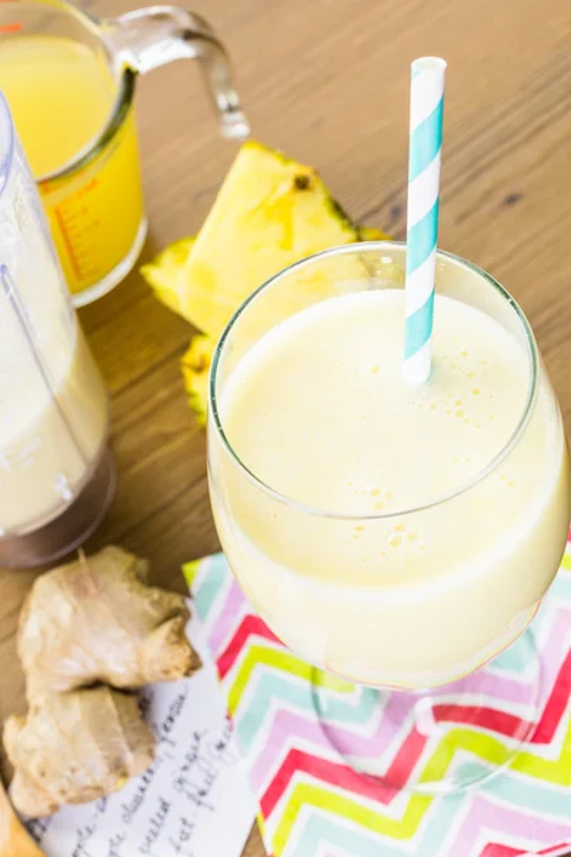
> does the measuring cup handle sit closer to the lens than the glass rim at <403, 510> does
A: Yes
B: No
B: No
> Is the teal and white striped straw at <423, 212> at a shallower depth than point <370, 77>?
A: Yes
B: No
A: Yes
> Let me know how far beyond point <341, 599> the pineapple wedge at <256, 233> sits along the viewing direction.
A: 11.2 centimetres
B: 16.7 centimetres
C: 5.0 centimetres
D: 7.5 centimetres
A: 11.2 centimetres
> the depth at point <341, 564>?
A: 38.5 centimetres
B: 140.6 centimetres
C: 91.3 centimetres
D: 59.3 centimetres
A: 38.5 centimetres
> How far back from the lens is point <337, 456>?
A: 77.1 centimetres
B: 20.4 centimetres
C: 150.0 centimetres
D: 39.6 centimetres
D: 39.6 centimetres
